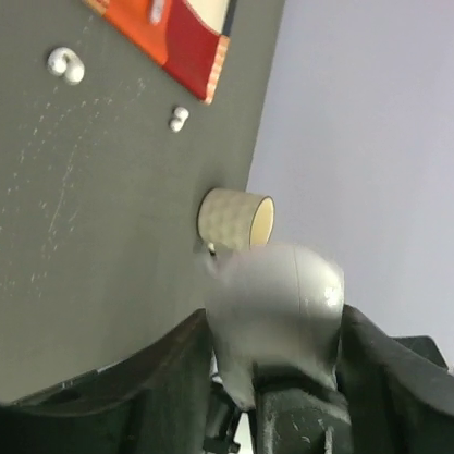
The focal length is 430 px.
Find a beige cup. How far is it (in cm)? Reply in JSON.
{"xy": [236, 218], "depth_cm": 58.4}
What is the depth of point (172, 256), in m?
0.569
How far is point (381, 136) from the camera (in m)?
0.731
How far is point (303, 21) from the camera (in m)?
0.765
